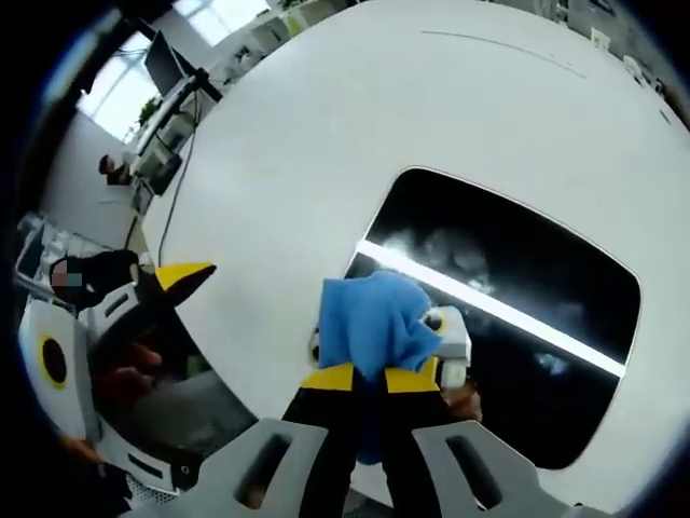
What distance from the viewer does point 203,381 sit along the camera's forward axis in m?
0.16

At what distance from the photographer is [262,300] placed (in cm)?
17.5

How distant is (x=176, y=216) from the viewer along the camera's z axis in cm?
28.1

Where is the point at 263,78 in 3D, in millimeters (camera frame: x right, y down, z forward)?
(-206, -406, 345)

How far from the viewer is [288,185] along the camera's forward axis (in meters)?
0.20

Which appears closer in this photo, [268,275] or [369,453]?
[369,453]

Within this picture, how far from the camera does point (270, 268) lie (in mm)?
180

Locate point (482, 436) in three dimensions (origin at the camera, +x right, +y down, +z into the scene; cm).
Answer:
(3.9, 5.4, 4.7)

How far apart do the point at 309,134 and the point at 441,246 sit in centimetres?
18.2

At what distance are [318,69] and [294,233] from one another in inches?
12.03

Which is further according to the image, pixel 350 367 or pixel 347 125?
pixel 347 125

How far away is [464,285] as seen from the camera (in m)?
0.13

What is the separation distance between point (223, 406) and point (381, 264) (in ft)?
0.61

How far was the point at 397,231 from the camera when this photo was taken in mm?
150

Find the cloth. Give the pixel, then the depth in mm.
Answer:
[369, 322], 102 mm

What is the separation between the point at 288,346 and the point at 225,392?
0.299 ft

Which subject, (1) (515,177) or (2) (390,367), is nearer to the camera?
(2) (390,367)

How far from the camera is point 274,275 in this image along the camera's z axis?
17.7 cm
